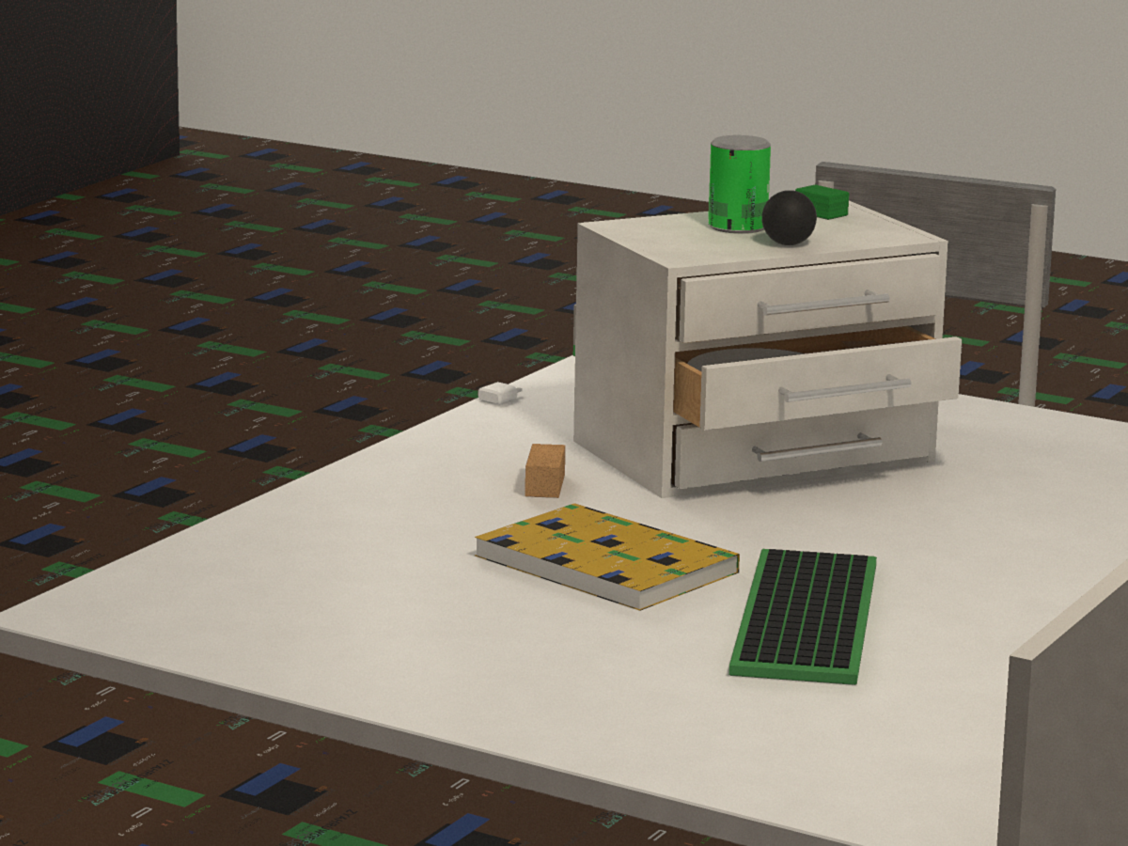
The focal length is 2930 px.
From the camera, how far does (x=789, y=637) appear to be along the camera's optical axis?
3031 millimetres

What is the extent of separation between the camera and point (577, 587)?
3206mm

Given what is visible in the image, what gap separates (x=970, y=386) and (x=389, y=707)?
4.096m

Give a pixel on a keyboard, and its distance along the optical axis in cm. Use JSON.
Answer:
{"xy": [805, 617], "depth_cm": 309.8}

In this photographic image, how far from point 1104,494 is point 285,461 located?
289.9cm

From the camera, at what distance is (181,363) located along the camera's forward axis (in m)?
6.874

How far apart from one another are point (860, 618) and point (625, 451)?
574 mm

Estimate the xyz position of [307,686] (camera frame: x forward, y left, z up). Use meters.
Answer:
(2.926, 0.256, -0.264)

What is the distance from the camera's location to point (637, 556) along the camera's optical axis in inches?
127.66

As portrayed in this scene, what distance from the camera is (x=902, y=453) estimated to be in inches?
142.99

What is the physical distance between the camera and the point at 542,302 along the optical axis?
24.519ft

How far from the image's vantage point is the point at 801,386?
3.470m

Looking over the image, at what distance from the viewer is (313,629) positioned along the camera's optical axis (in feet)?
10.096

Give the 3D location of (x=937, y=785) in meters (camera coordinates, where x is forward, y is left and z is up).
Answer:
(2.722, -0.348, -0.337)

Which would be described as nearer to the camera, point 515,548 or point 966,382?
point 515,548

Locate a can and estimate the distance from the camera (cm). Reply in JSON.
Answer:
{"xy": [738, 183], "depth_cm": 358.4}

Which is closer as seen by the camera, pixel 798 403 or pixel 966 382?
pixel 798 403

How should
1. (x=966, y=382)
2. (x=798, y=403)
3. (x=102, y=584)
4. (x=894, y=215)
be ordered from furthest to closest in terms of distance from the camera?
1. (x=966, y=382)
2. (x=894, y=215)
3. (x=798, y=403)
4. (x=102, y=584)

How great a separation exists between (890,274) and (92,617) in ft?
3.526
